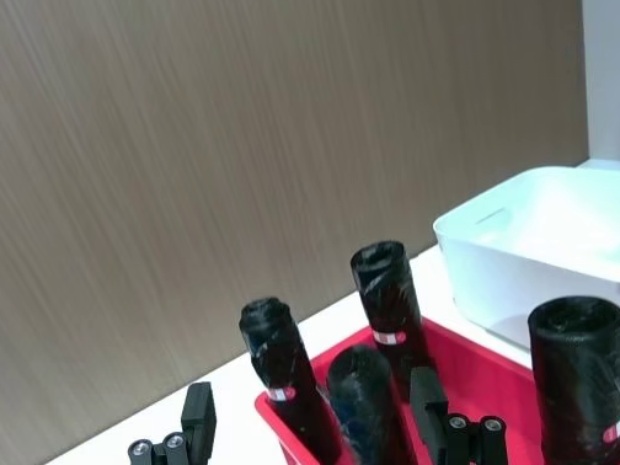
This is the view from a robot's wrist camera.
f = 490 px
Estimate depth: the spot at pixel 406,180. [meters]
0.682 m
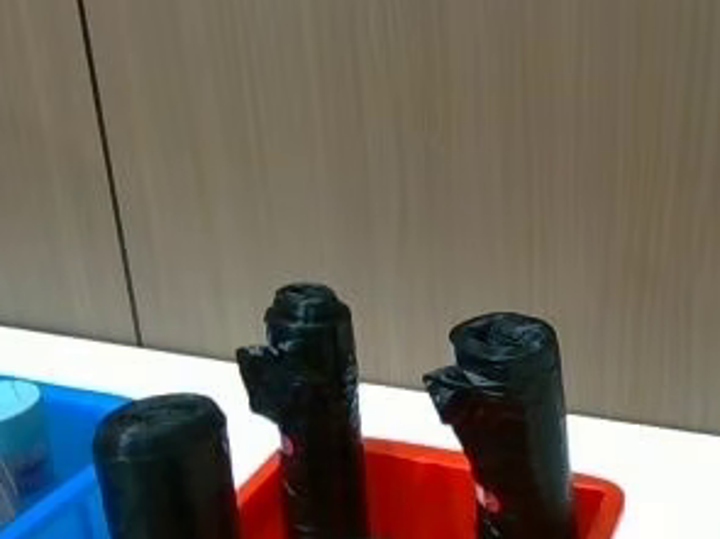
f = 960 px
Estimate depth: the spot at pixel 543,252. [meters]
0.612 m
